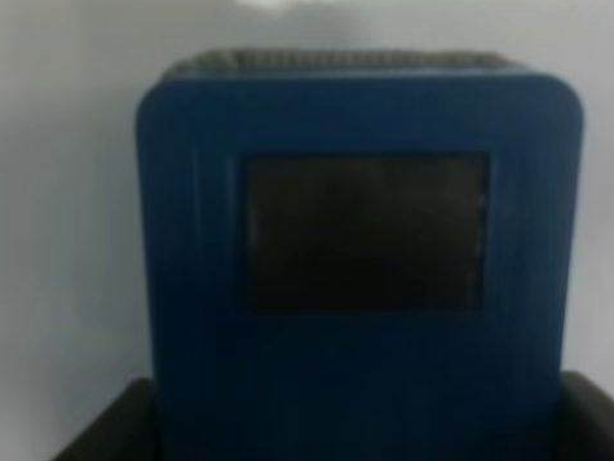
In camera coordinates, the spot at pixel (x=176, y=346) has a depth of 0.095 m.
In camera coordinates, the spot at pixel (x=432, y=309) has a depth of 0.095 m.
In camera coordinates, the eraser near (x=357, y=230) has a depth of 0.092 m.
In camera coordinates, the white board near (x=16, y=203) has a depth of 0.127 m.
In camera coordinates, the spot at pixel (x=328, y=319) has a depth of 0.094 m.
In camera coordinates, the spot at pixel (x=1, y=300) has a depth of 0.129 m.
